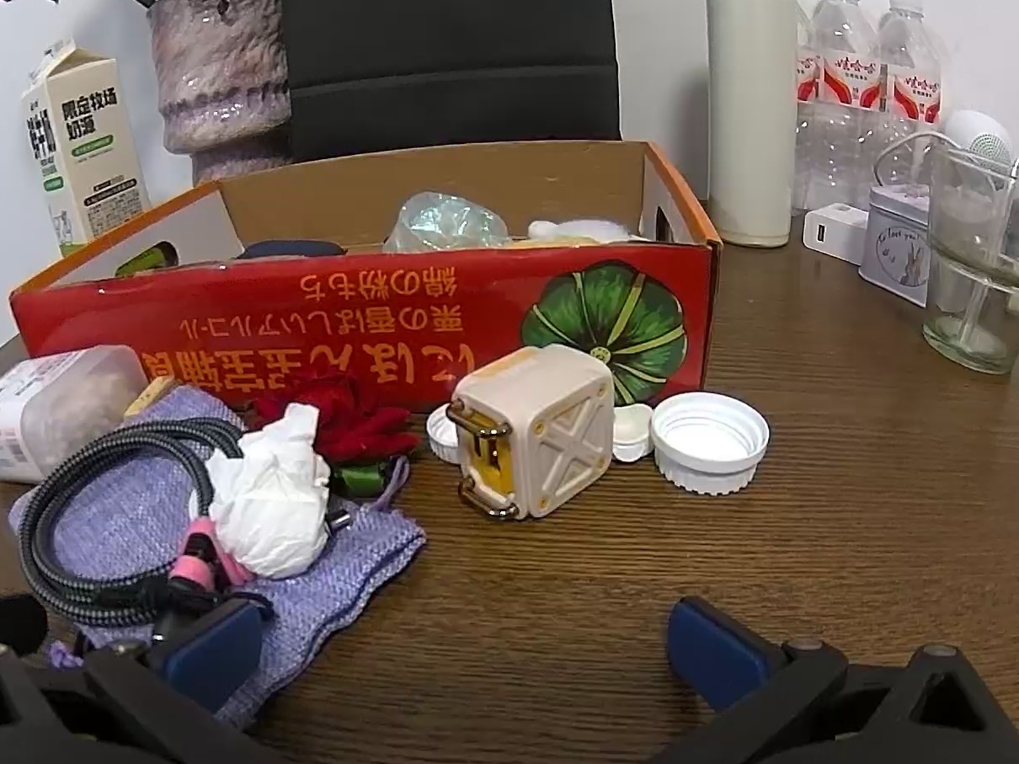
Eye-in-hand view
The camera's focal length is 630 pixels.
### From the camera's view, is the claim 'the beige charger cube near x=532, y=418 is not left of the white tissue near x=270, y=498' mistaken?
no

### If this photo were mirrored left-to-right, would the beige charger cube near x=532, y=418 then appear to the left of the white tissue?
yes

